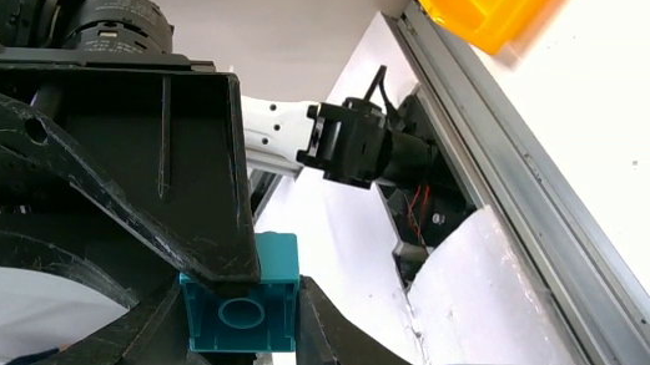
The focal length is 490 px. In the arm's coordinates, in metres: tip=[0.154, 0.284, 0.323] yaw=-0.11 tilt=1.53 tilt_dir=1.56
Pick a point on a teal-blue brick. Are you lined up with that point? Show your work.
Teal-blue brick: at (255, 323)
Going straight down, the gripper lands: right of the picture
Error right in the picture ≈ 0.007 m, ignoring height (the point only appears left of the landing spot because of the viewpoint)
Error up in the picture ≈ -0.015 m
Picture right, in the arm's axes = (cos(yaw), sin(yaw)) = (cos(-0.11), sin(-0.11)) = (0.994, -0.110)
Picture up, in the arm's axes = (-sin(yaw), cos(yaw)) = (0.110, 0.994)
Move = error right × picture right + error up × picture up = 0.007 × (0.994, -0.110) + (-0.015) × (0.110, 0.994) = (0.005, -0.016) m
Target = tip + move = (0.154, 0.284) + (0.005, -0.016) = (0.159, 0.268) m
Length of the move = √(0.005² + (-0.016)²) = 0.017 m
Lined up (within 0.02 m)? 0.017 < 0.02, so yes
